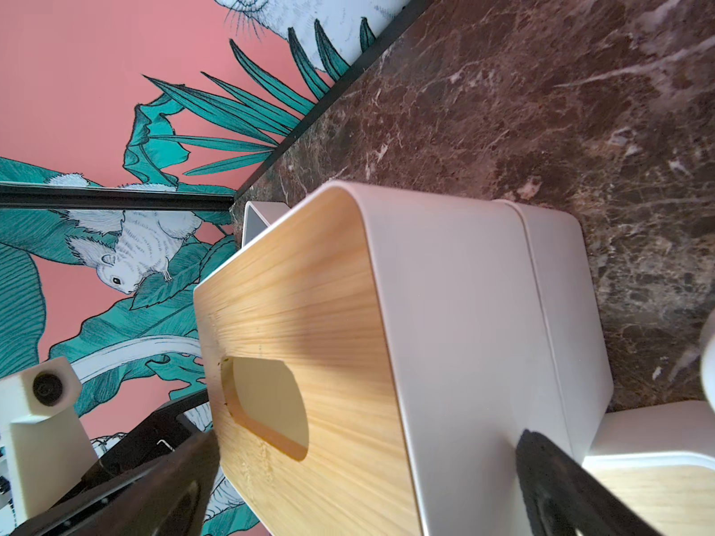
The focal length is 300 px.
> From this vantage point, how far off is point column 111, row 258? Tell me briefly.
Approximately 61.9 centimetres.
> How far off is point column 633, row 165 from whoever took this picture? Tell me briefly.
Close to 17.1 centimetres.
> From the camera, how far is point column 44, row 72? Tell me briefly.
Estimated at 32.9 centimetres.
